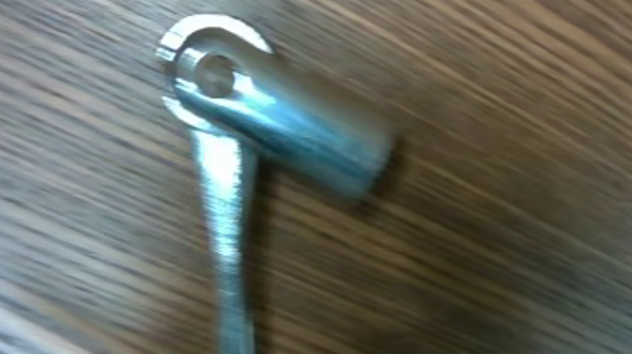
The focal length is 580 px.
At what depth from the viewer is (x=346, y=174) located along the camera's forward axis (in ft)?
0.30

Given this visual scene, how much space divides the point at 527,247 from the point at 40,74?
90 millimetres

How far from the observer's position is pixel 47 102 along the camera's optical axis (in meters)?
0.10

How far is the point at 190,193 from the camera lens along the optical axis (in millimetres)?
106

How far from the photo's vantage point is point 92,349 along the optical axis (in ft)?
0.36

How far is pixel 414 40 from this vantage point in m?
0.10

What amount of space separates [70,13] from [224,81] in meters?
0.03

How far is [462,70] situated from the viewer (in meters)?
0.10

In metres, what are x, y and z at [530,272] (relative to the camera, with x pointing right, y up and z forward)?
(0.041, -0.018, 0.106)

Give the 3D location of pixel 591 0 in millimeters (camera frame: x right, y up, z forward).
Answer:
(49, 31, 100)

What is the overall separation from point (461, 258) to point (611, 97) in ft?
0.13

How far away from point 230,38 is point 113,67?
22 millimetres

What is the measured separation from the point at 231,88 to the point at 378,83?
0.03 meters

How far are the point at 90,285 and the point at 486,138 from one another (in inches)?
2.97

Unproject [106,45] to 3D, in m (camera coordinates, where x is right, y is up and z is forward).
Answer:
(-0.034, 0.021, 0.103)

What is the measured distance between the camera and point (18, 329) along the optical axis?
10.9 centimetres

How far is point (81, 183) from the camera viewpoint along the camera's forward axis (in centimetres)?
10.5

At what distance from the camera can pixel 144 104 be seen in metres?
0.10
